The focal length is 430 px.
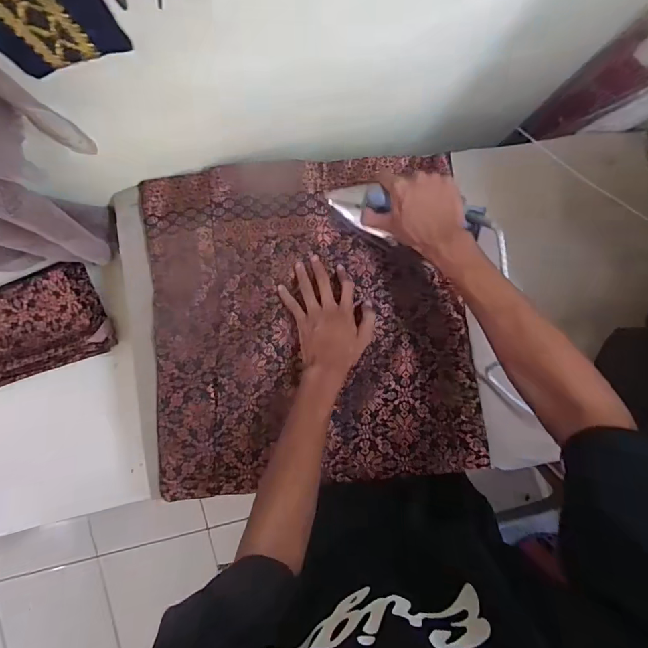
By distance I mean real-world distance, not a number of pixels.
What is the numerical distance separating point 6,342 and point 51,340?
0.092 m

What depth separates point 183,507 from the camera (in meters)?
1.780

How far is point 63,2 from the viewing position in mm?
169

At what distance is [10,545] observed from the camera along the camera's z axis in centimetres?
168.6

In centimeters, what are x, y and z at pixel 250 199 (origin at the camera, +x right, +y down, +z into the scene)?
(-11.5, -19.3, 66.3)

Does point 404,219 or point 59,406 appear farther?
point 59,406

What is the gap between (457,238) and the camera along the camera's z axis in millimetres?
495

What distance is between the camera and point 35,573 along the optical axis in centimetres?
165.5

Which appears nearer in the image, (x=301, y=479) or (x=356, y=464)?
(x=301, y=479)

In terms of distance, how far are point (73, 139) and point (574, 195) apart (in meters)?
0.699

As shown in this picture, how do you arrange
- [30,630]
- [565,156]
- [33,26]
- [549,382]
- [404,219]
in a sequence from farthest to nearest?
[30,630]
[565,156]
[404,219]
[549,382]
[33,26]

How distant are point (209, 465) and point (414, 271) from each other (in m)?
0.424

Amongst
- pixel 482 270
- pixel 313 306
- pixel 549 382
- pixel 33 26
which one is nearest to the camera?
pixel 33 26

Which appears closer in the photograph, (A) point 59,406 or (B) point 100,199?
(B) point 100,199

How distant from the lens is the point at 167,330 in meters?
0.660

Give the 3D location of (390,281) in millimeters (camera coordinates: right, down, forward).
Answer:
(101, -64, 653)

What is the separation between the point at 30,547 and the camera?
168.8 cm

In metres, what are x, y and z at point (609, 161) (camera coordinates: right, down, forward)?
(0.438, -0.249, 0.663)

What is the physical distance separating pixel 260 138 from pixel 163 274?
270mm

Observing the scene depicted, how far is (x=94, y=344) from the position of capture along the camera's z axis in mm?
779

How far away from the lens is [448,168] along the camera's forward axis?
0.637m

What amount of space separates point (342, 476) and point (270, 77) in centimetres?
53.2

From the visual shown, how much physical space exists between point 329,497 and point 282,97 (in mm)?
509
